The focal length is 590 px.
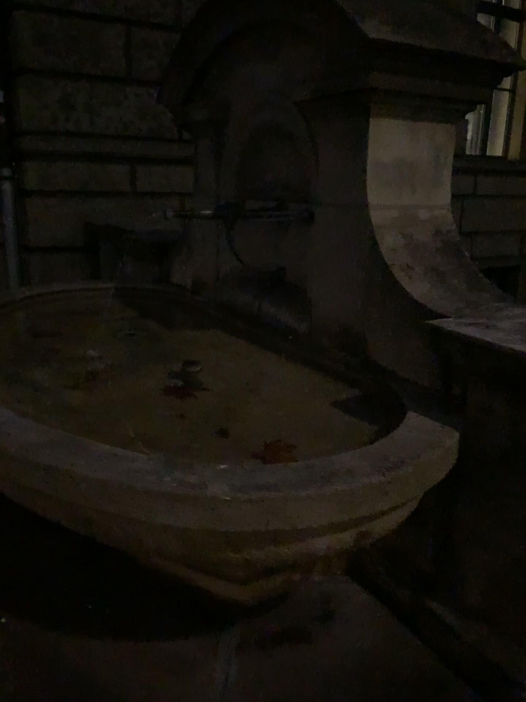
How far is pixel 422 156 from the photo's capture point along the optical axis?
214cm

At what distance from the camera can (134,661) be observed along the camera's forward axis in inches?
70.7

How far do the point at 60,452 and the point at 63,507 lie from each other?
192mm

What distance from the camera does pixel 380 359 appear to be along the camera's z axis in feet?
6.79

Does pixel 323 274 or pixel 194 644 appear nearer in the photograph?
pixel 194 644

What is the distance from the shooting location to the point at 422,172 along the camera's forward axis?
2152 millimetres

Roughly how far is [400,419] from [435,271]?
1.75 ft

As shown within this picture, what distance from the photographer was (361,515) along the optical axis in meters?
1.42

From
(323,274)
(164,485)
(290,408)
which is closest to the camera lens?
(164,485)

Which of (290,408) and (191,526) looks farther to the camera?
(290,408)

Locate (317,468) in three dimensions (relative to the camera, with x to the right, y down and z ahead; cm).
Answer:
(13, 30, 139)

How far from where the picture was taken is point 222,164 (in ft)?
9.95

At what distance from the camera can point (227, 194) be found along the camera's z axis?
3.06m

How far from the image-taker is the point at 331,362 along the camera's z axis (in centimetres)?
233

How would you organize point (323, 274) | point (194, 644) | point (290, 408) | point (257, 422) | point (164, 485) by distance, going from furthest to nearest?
point (257, 422) → point (290, 408) → point (323, 274) → point (194, 644) → point (164, 485)

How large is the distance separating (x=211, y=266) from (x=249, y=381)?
0.72 meters

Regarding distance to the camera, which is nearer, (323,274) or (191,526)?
(191,526)

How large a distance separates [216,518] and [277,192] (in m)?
1.82

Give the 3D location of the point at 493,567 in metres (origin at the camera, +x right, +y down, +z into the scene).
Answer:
(0.67, 0.65, 1.68)

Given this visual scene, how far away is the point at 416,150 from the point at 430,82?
25 cm

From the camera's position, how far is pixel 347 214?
6.96 feet

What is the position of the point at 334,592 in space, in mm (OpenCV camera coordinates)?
(262, 902, 2121)

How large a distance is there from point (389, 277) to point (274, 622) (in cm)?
123
